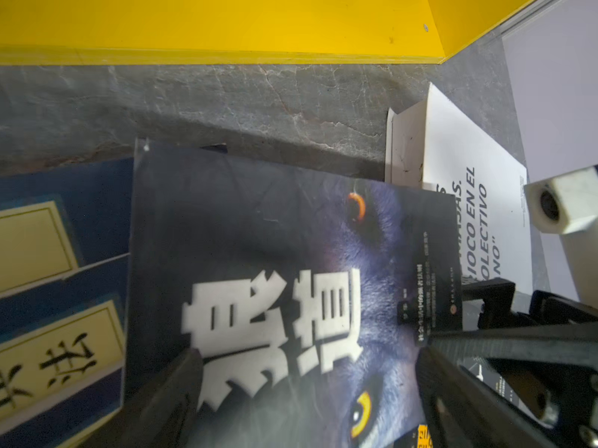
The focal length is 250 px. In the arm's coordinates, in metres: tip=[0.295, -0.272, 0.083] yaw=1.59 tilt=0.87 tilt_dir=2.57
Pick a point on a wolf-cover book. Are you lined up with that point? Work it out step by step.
Wolf-cover book: pixel (270, 240)
Spot straight below the gripper: (273, 352)
Error right in the picture ≈ -0.005 m
Error up in the picture ≈ 0.047 m
Picture right, in the arm's axes = (cos(yaw), sin(yaw)) = (cos(1.59), sin(1.59)) = (-0.019, 1.000)
Picture up, in the arm's axes = (-sin(yaw), cos(yaw)) = (-1.000, -0.019)
Move = error right × picture right + error up × picture up = -0.005 × (-0.019, 1.000) + 0.047 × (-1.000, -0.019) = (-0.047, -0.006) m
Goal = tip + move = (0.295, -0.272) + (-0.047, -0.006) = (0.248, -0.278) m
Length of the move = √((-0.047)² + (-0.006)²) = 0.047 m
Lined up (within 0.02 m)? 0.047 ≥ 0.02, so no
